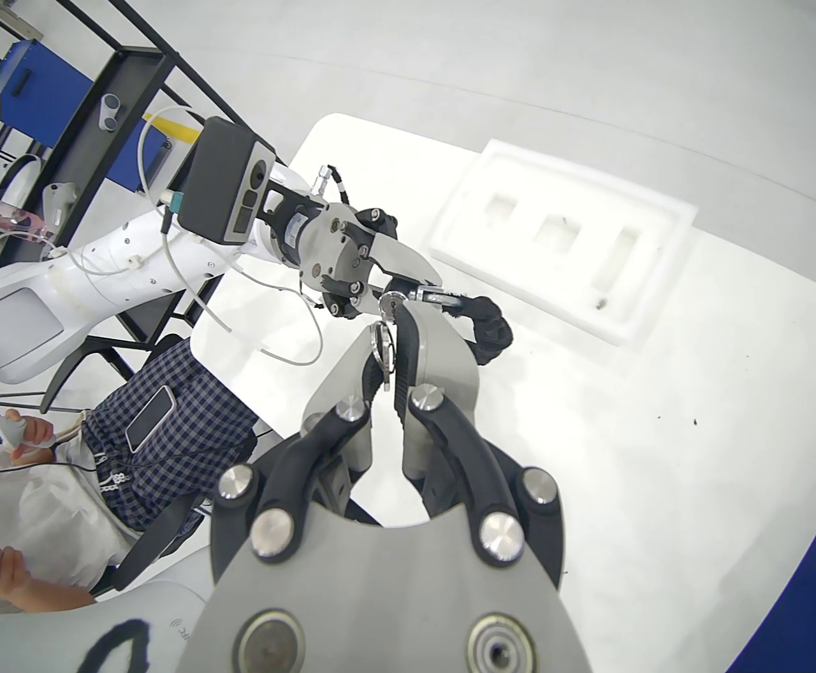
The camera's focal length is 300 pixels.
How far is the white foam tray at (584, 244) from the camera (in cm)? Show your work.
True span ≈ 32.3 cm
Edges: (453, 194), (665, 279)
Span in pixels = √((665 − 453)² + (279 − 194)²) = 228 px
Depth = focal length × true span ÷ span in pixels = 300 × 32.3 ÷ 228 = 42.5 cm
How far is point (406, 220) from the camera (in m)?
0.535
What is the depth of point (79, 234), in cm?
208.2
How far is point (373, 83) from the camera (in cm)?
150.2
